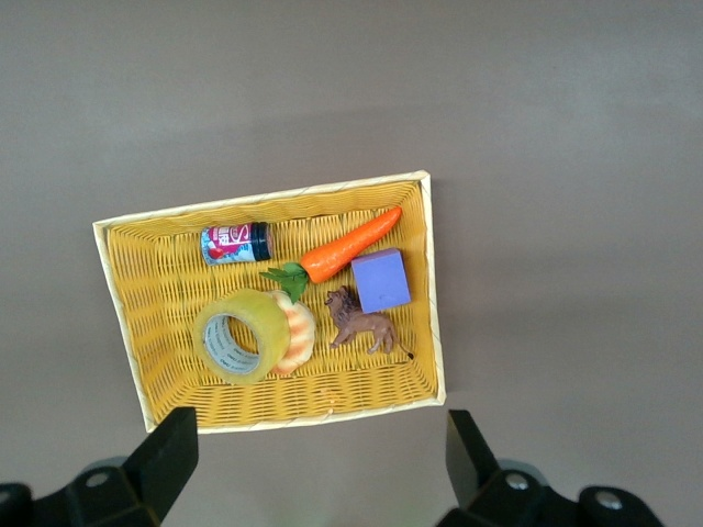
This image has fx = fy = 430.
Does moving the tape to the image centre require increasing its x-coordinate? Yes.
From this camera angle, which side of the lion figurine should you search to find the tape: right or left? Left.
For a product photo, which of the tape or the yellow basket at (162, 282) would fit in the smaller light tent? The tape.
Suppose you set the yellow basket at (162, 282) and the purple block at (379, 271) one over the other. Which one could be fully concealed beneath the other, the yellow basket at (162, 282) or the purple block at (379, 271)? The purple block.
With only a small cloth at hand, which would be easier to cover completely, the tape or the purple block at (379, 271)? The purple block.
